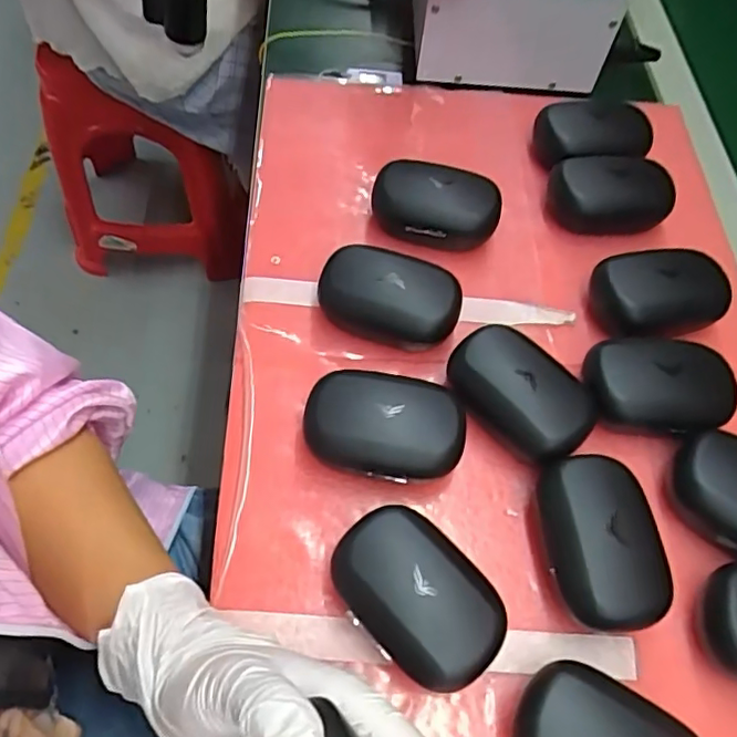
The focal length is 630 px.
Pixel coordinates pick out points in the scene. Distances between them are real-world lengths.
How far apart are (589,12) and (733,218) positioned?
216mm

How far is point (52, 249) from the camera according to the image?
5.208 feet

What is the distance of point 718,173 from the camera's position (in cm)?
56.4

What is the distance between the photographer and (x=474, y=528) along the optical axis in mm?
343

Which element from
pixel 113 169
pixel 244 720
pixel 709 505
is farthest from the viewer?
pixel 113 169

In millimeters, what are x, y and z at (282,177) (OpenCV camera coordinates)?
(-66, -147, 485)

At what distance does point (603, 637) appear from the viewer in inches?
12.58

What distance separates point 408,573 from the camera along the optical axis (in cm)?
29.1

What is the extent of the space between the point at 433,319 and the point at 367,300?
4.1 cm

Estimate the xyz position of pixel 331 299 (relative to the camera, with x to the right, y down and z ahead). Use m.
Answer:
(-0.023, -0.043, 0.390)

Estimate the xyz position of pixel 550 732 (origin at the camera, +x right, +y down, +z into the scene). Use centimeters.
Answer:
(7.6, 15.2, 26.2)

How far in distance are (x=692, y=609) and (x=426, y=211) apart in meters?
0.280

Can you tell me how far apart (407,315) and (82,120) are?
3.132ft

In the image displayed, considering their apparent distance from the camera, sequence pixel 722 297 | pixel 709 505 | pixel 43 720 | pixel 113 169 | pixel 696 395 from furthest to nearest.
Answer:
pixel 113 169 → pixel 722 297 → pixel 696 395 → pixel 709 505 → pixel 43 720

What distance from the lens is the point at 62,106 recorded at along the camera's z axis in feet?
3.480

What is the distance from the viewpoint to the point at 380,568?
11.39 inches

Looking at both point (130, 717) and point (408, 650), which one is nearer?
point (408, 650)

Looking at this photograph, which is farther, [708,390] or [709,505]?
[708,390]

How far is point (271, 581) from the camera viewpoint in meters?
0.320

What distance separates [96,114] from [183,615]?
103.1 cm

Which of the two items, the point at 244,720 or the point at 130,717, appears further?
the point at 130,717

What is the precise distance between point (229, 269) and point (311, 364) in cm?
104.4

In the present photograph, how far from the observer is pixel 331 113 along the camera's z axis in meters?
0.508
